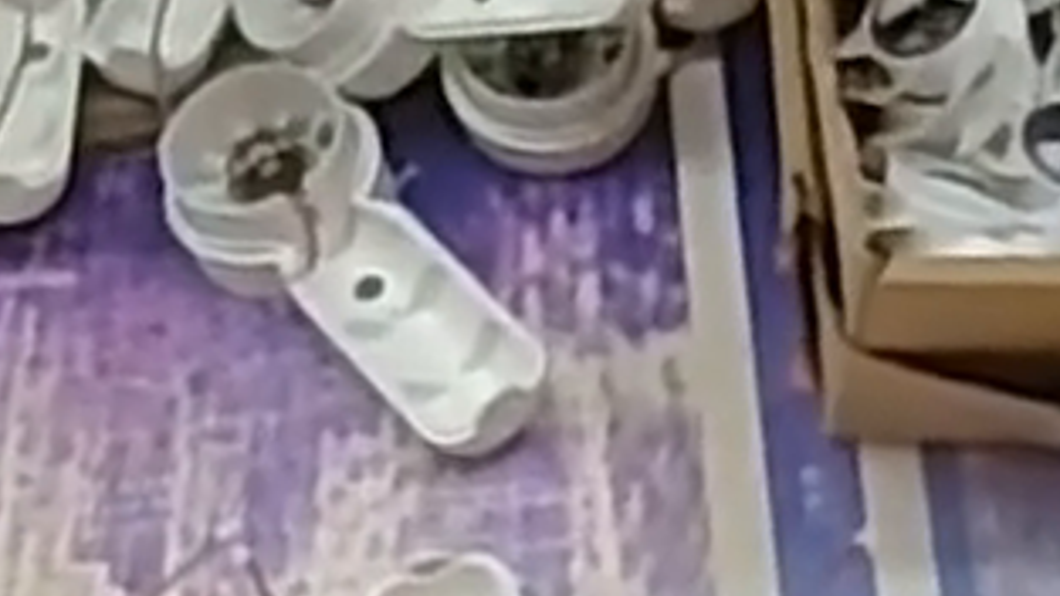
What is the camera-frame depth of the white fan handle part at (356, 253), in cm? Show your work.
Edge pixels: (185, 95), (522, 432)
Actual span parallel to the image plane ≈ 10.4 cm
Span in pixels = √((522 − 185)² + (432 − 95)²) = 477 px
Focal length ≈ 2460 px
Depth = focal length × actual span / span in pixels = 2460 × 10.4 / 477 = 53.6 cm
